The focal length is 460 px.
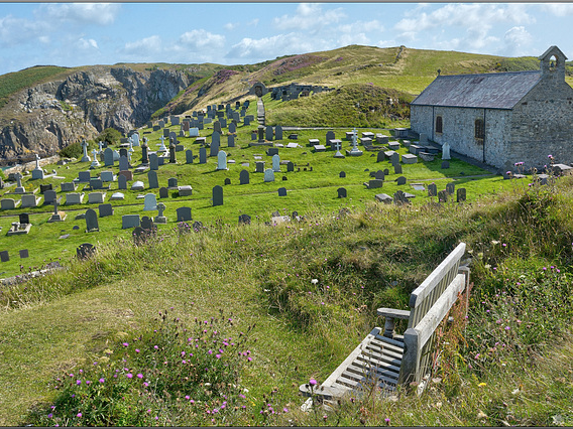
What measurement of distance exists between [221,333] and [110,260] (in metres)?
4.37

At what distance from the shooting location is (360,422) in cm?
394

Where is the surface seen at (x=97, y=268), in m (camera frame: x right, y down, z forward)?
(-3.79, 1.08, 9.24)

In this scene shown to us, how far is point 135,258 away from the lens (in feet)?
30.8

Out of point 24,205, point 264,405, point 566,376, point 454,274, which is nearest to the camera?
point 566,376

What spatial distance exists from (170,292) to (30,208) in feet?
60.4

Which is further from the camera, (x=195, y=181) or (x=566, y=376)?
(x=195, y=181)

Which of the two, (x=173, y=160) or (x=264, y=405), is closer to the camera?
(x=264, y=405)

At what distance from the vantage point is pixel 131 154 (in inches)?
1282

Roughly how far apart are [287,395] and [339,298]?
2.35 meters

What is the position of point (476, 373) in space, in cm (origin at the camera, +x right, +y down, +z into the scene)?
(205, 172, 491)

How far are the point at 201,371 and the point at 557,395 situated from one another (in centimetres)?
347

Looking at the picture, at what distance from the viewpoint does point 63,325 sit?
20.7 ft

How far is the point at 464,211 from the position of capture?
8.63m

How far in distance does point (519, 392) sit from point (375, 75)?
2426 inches

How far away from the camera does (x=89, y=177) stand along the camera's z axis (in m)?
26.3

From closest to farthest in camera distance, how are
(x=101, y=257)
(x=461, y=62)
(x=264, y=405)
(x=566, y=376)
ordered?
1. (x=566, y=376)
2. (x=264, y=405)
3. (x=101, y=257)
4. (x=461, y=62)

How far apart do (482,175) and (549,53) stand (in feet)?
25.8

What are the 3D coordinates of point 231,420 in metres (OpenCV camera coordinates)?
(-0.54, 2.02, 4.49)

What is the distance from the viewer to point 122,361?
5.10 metres

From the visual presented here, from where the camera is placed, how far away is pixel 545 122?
26.6 meters

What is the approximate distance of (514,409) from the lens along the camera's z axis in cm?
376
